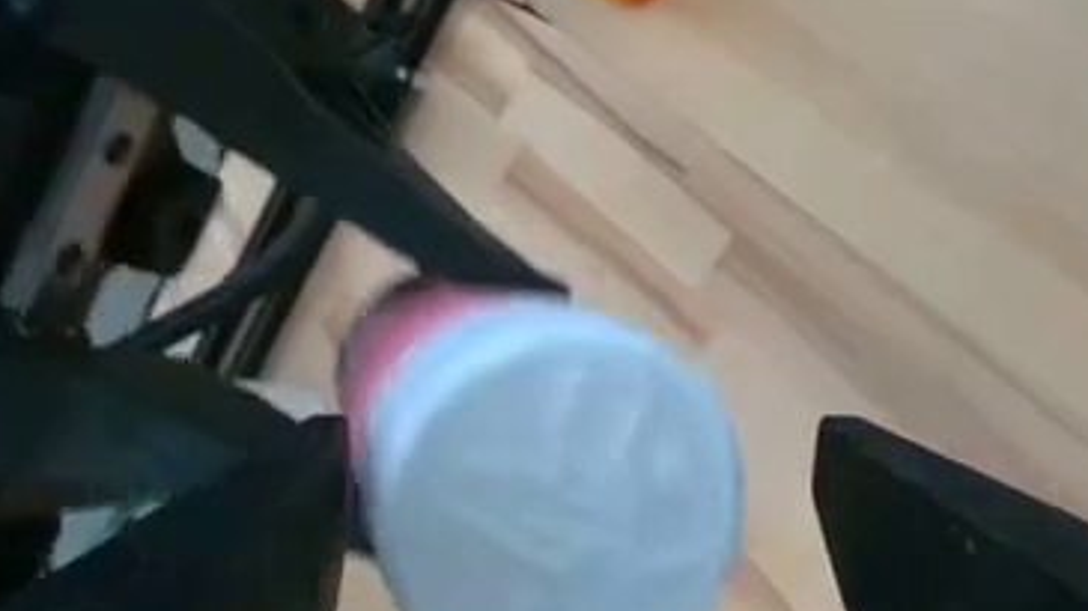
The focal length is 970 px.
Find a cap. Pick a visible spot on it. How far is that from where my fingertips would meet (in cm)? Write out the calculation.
Where the fingertips would meet: pixel (593, 451), depth: about 10.9 cm
Cap: pixel (546, 487), depth: about 9.3 cm
Forward = object depth - fingertip depth = 9.3 - 10.9 = -1.6 cm
Right of the fingertips: about -0.6 cm
Down from the fingertips: about 0.1 cm
Total distance = sqrt(forward^2 + right^2 + down^2) = sqrt((-1.6)^2 + (-0.6)^2 + 0.1^2) = 1.7 cm
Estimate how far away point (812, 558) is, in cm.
49.8
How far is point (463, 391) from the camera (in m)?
0.091
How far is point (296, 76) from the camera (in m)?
0.151
